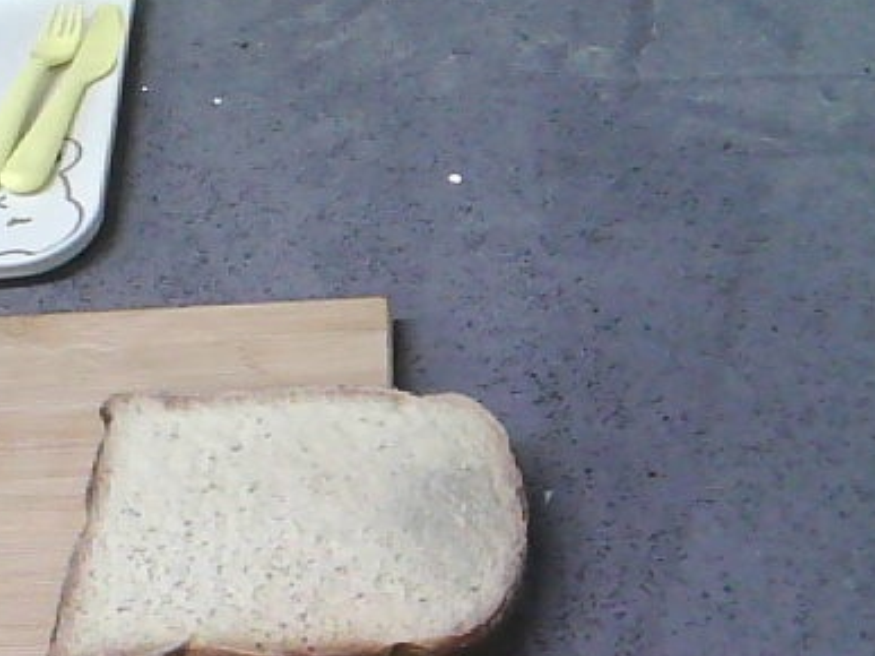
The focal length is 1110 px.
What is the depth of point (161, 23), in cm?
61.6
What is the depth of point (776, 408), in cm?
38.9
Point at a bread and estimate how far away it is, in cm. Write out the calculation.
Pixel: (313, 539)
Edge pixels: (76, 547), (526, 534)
Span in pixels = √((526 − 76)² + (547 − 534)²) = 450 px
True span ≈ 13.6 cm
Distance from the camera = focal length × true span / span in pixels = 1110 × 13.6 / 450 = 33.5 cm
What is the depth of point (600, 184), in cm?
48.0
